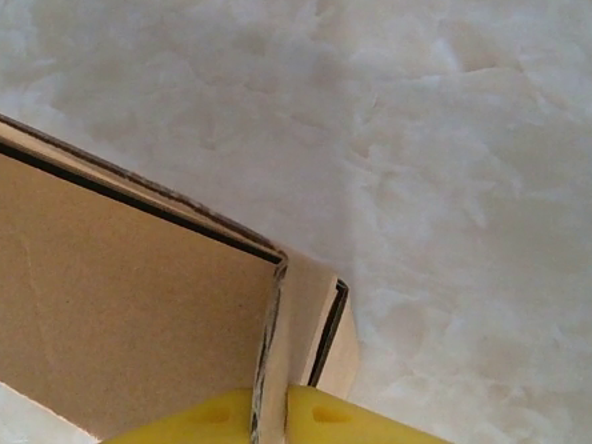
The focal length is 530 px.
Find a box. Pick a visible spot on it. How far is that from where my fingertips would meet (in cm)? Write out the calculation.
Where the fingertips would meet: pixel (271, 415), depth ≈ 9.3 cm
Box: pixel (110, 298), depth ≈ 11.8 cm
Forward = object depth − fingertip depth = 11.8 − 9.3 = 2.5 cm
Right of the fingertips ≈ -3.6 cm
Down from the fingertips ≈ -1.7 cm
Straight-line distance = √(forward² + right² + down²) = √(2.5² + (-3.6)² + (-1.7)²) = 4.7 cm
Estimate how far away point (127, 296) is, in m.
0.117
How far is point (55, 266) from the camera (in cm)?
12.3
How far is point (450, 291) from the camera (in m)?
0.253
